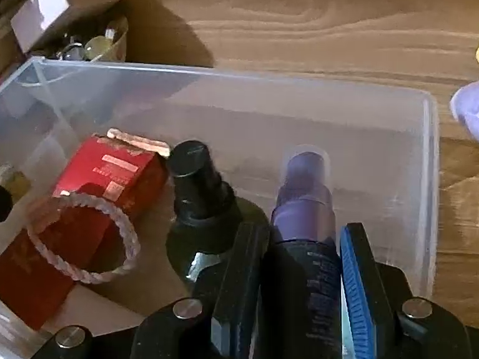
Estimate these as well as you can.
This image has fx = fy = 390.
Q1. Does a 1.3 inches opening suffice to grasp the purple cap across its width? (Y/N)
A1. Y

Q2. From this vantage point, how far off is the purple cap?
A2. 4.6 inches

